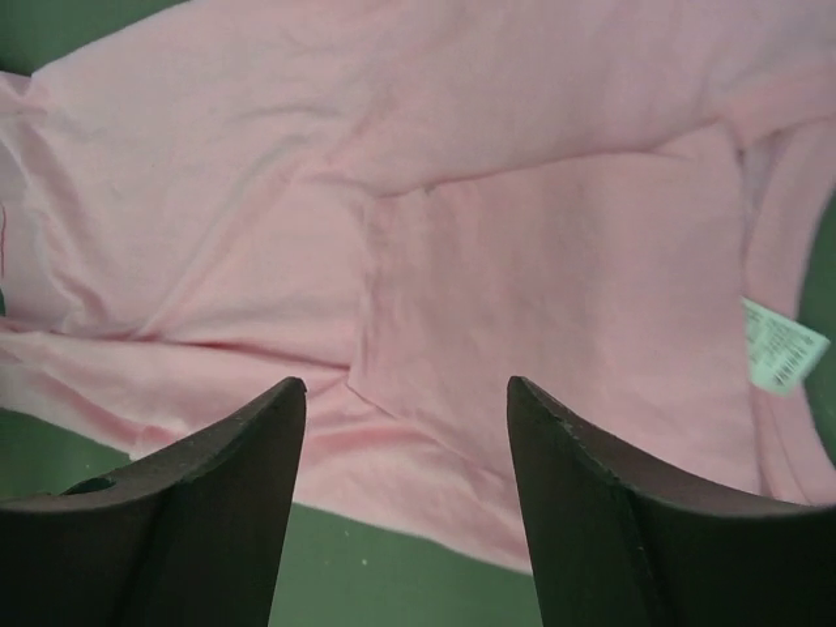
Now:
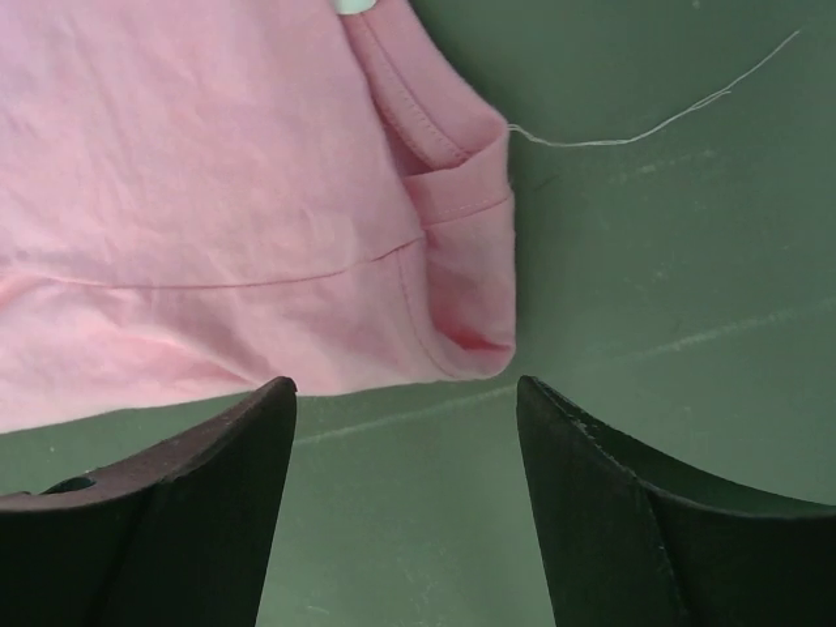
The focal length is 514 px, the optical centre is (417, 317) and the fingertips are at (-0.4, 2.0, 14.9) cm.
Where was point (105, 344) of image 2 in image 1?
[450, 498]
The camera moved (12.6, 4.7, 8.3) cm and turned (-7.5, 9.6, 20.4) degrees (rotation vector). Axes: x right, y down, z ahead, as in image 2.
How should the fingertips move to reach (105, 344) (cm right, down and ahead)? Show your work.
In image 1: (450, 498)
Lens distortion: small
Without the rotation = (450, 498) rotated by (7.5, -9.6, -20.4) degrees = (413, 419)
Parallax in x = 413 - 105 = 308 px
Pixels from centre = 413 - 417 = -4 px
Depth = (focal length · move right - pixels from centre · move ahead) / parallax = (514 · 12.6 - (-4) · 8.3) / 308 = (6476.4 - (-33.2)) / 308 = 6509.6 / 308 = 21.1 cm
Right of the camera ≈ -13.0 cm
Down from the camera ≈ 1.1 cm
From the fingertips = (right, down, depth) - fingertips = (-13.0, 1.1, 21.1) - (-0.4, 2.0, 14.9) = (-12.6, -0.9, 6.2) cm
Would closing now pinch that exact spot? no
